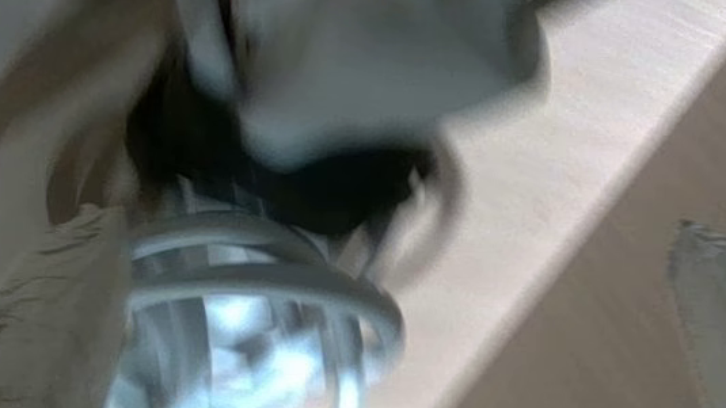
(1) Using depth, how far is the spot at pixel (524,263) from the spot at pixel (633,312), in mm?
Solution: around 32 mm
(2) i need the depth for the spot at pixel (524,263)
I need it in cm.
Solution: around 24.1 cm
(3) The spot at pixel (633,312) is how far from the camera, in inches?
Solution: around 8.9 in
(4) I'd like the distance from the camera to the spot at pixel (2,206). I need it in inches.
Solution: around 6.9 in
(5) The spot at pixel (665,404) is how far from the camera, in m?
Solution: around 0.217 m
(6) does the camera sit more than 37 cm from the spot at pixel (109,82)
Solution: no
